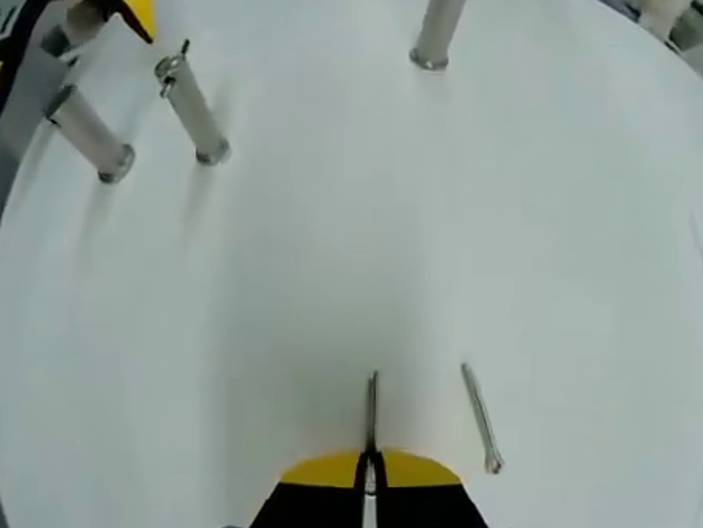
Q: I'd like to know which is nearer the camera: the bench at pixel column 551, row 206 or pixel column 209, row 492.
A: pixel column 209, row 492
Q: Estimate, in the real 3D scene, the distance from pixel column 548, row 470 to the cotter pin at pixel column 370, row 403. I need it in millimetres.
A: 97 mm
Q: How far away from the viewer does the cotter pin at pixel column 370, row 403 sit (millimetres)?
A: 124 mm
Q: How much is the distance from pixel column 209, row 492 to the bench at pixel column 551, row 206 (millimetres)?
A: 221 mm
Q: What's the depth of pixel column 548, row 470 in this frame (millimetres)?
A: 115 mm
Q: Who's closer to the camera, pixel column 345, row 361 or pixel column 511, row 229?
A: pixel column 345, row 361
